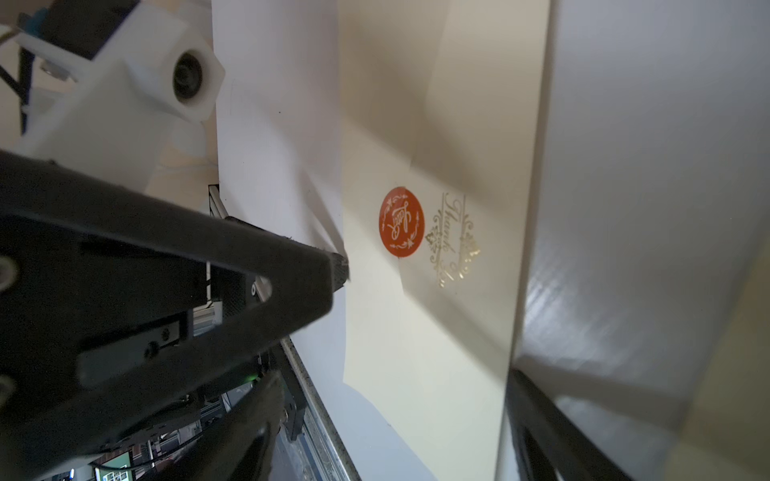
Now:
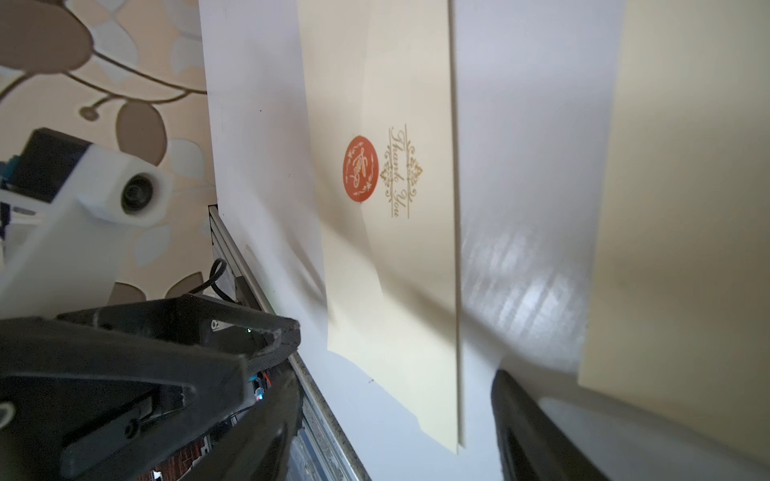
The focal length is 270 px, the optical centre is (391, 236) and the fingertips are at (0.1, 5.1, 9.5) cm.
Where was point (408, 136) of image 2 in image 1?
[466, 209]
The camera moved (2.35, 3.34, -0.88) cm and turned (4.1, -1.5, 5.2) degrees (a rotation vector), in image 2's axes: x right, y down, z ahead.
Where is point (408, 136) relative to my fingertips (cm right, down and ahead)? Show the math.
Match in image 1: (466, 209)
Lens distortion: small
Corrected for the turn = (466, 209) rotated by (-4.1, 1.5, -5.2) degrees = (471, 221)
Shift in y = 221 - 136 = 85 px
Pixels from centre = 221 - 236 = -15 px
Depth = (focal length * move down - pixels from centre * move ahead) / shift = (270 * 3.34 - (-15) * (-0.88)) / 85 = (901.8 - 13.2) / 85 = 888.6 / 85 = 10.5 cm
Right of the camera ~ 0.7 cm
Down from the camera ~ -3.6 cm
Offset = (right, down, depth) - fingertips = (0.7, -3.6, 10.5) - (0.1, 5.1, 9.5) = (0.6, -8.7, 1.0) cm
Would the fingertips close on that exact spot? no
